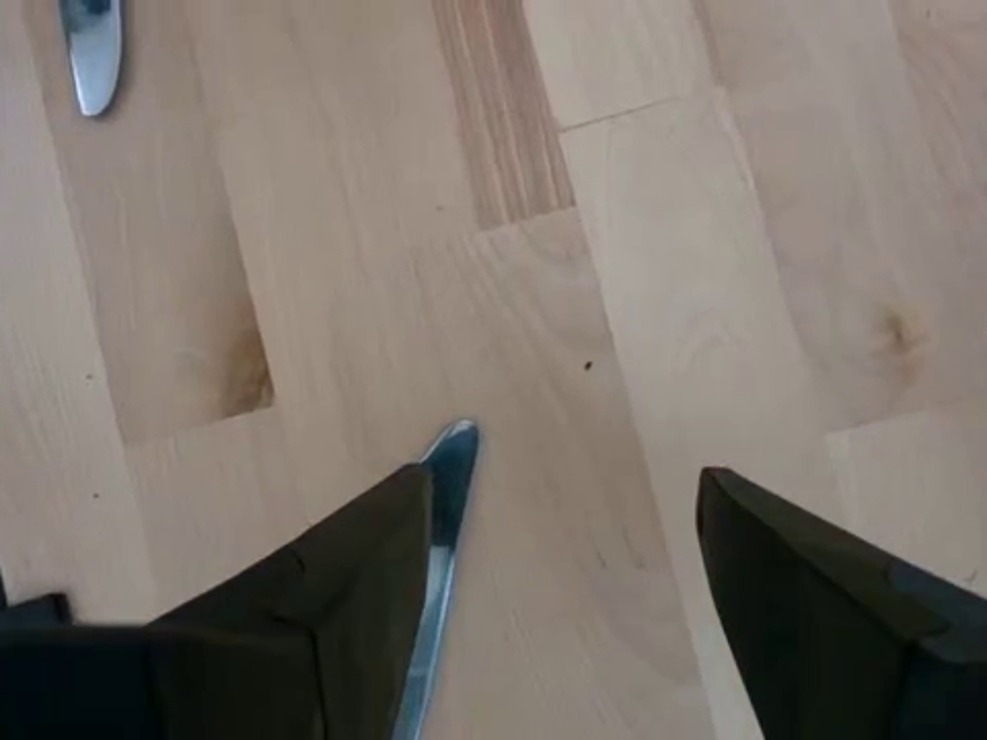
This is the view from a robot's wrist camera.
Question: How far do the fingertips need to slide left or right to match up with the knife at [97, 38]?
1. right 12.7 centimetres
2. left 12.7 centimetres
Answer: 2.

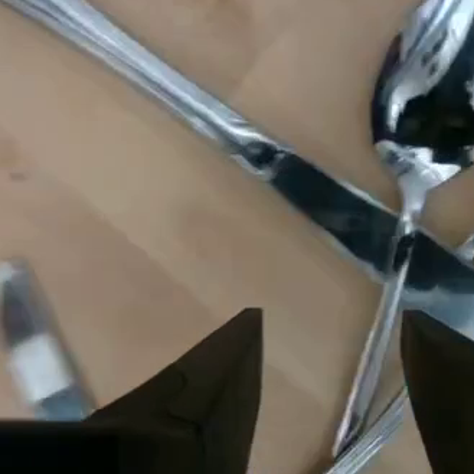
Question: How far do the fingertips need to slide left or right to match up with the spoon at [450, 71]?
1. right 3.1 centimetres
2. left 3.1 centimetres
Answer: 1.

